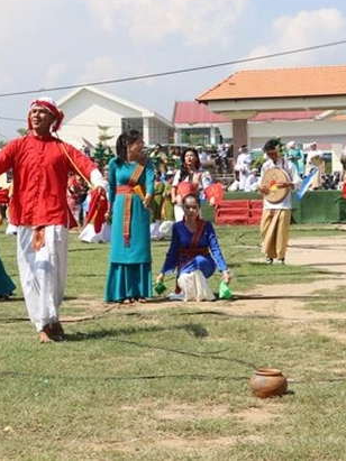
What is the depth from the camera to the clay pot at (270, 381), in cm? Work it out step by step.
Opposite edges: (249, 383), (287, 383)
Physical span across the view ≈ 22.3 cm
Span in the image = 287 − 249 = 38 px
Focal length ≈ 1020 px
Distance = focal length × physical span / span in the image = 1020 × 22.3 / 38 = 598.6 cm
